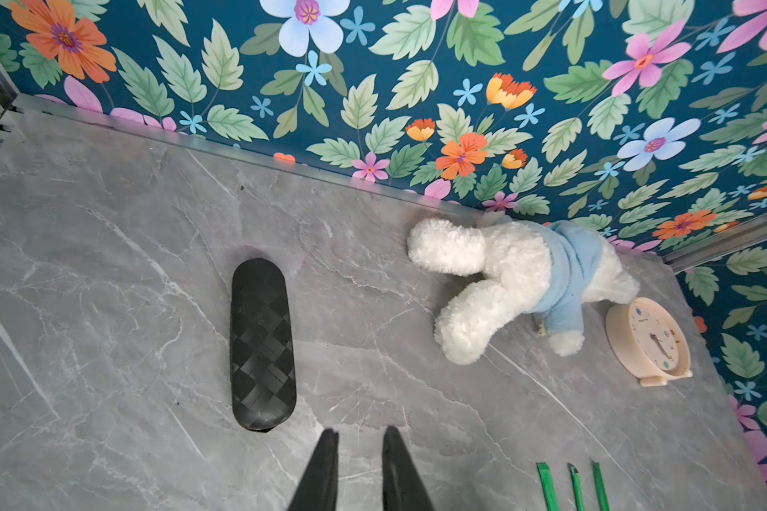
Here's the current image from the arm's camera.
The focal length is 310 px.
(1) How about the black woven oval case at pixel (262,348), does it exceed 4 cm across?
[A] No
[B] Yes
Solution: B
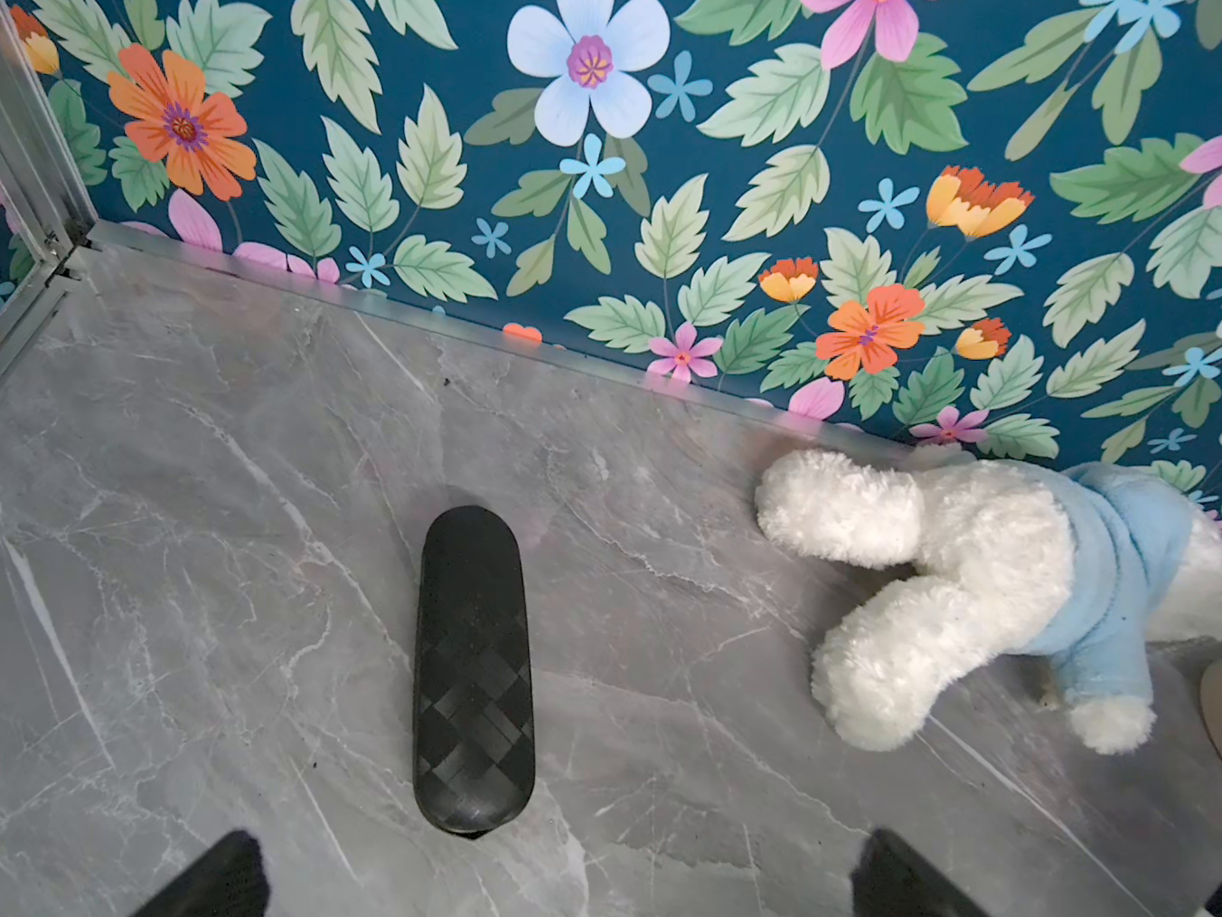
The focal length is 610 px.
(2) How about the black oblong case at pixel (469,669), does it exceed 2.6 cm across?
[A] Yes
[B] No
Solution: A
